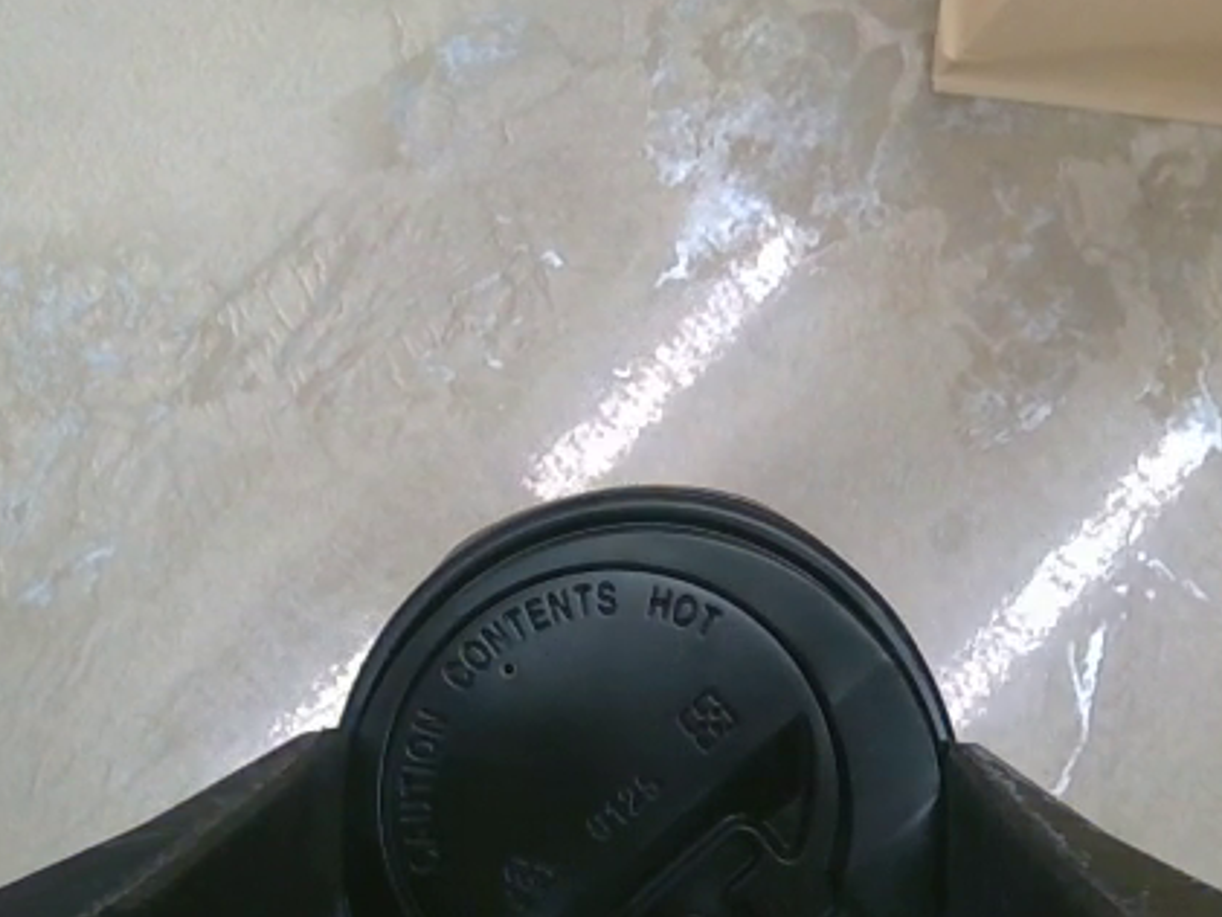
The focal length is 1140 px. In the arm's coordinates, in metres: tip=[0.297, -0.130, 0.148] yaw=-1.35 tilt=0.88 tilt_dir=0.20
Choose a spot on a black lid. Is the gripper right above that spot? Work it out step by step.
Black lid: at (642, 857)
Spot straight below the gripper: (641, 764)
Error right in the image ≈ 0.001 m
Error up in the image ≈ -0.010 m
Image right, in the arm's axes = (cos(yaw), sin(yaw)) = (cos(-1.35), sin(-1.35)) = (0.219, -0.976)
Image up, in the arm's axes = (-sin(yaw), cos(yaw)) = (0.976, 0.219)
Move = error right * image right + error up * image up = 0.001 * (0.219, -0.976) + (-0.010) * (0.976, 0.219) = (-0.010, -0.003) m
New position = tip + move = (0.297, -0.130) + (-0.010, -0.003) = (0.287, -0.133) m
Distance to move = sqrt((-0.010)^2 + (-0.003)^2) = 0.010 m
Lined up (within 0.02 m)? 0.010 < 0.02, so yes
